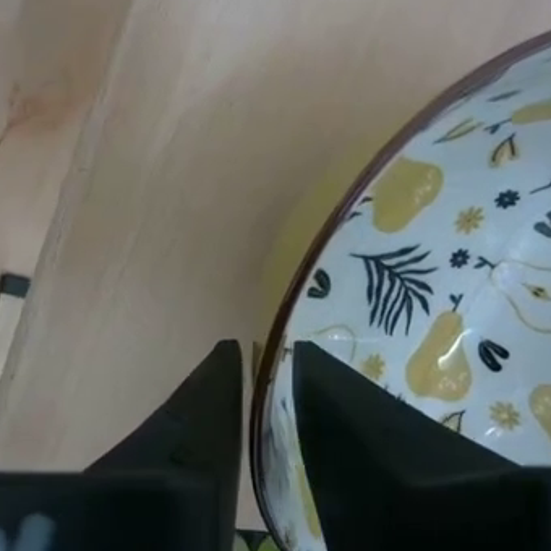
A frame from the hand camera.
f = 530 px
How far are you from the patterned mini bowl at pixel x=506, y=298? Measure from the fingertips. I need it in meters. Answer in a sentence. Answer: Measured at the fingertips, my distance to the patterned mini bowl at pixel x=506, y=298 is 0.071 m.
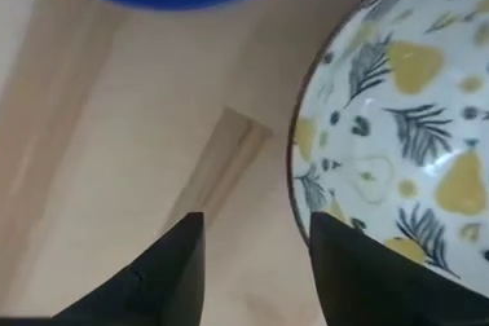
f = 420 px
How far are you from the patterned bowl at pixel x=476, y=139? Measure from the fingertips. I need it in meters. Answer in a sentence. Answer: Measured at the fingertips, my distance to the patterned bowl at pixel x=476, y=139 is 0.108 m.
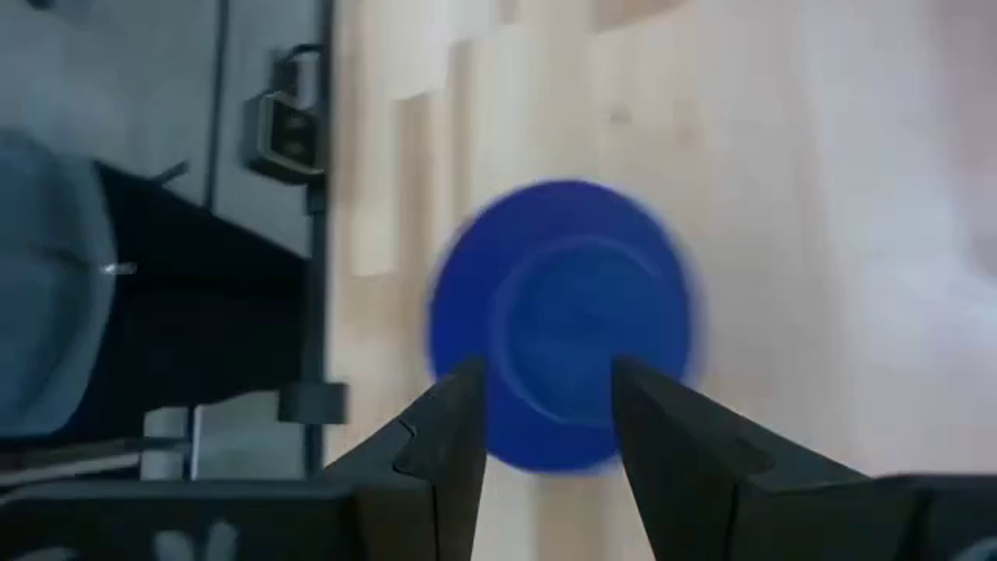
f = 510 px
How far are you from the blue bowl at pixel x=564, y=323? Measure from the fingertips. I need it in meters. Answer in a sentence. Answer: Measured at the fingertips, my distance to the blue bowl at pixel x=564, y=323 is 0.135 m.
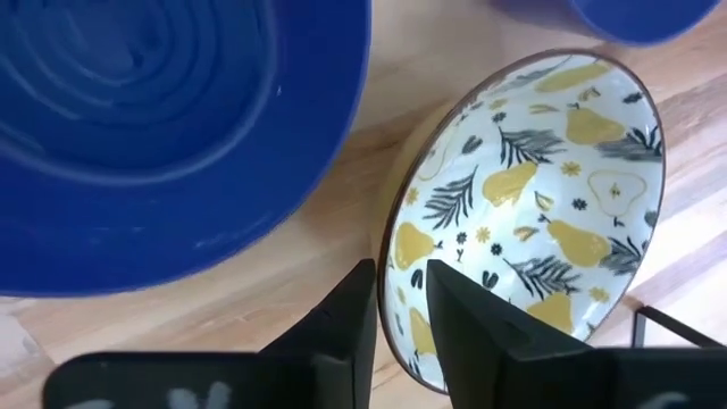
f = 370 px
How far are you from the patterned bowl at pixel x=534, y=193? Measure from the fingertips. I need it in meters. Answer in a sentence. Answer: Measured at the fingertips, my distance to the patterned bowl at pixel x=534, y=193 is 0.082 m.
